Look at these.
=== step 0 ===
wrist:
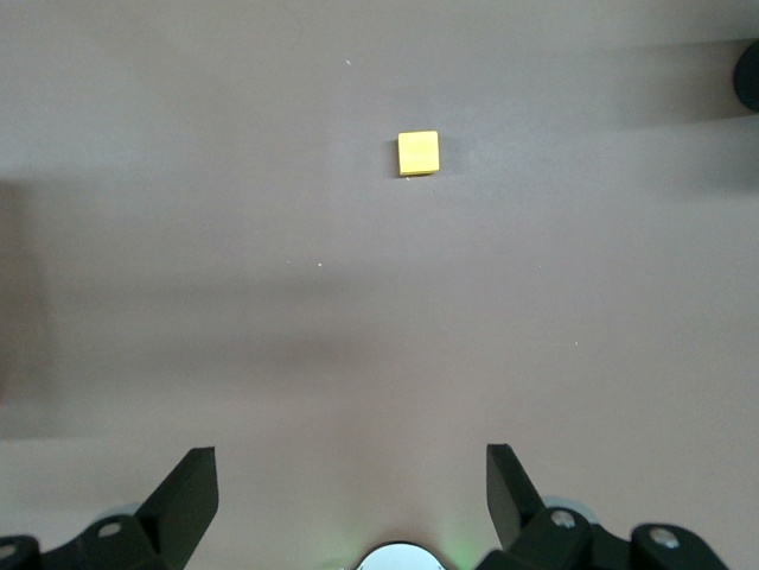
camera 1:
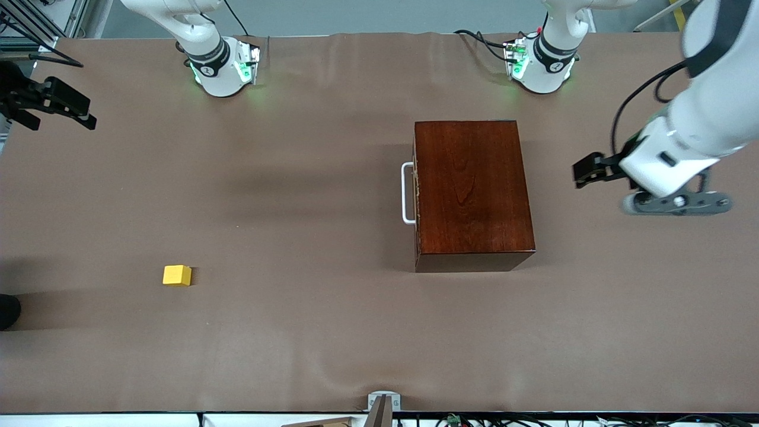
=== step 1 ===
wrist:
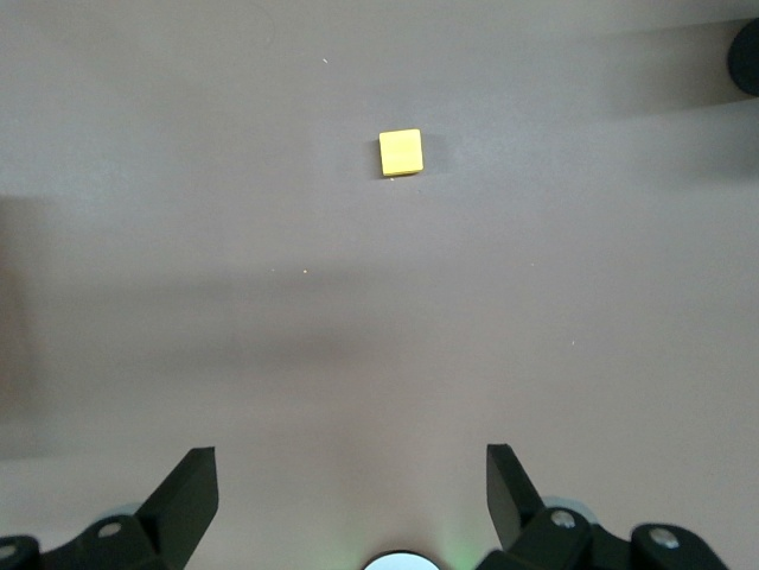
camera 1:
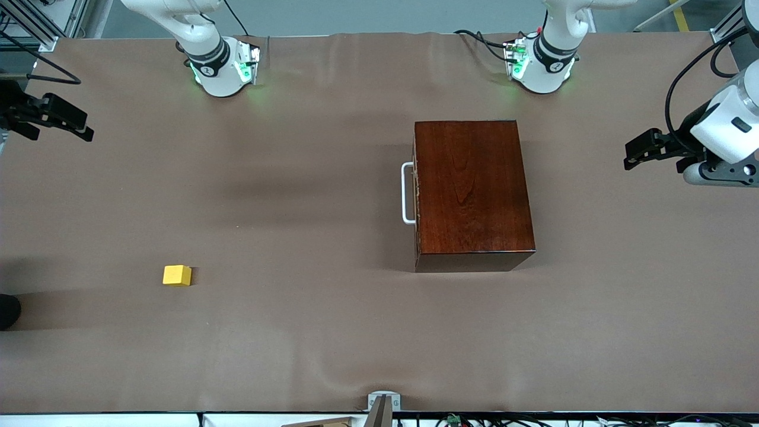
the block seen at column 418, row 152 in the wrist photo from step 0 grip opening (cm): 5.3
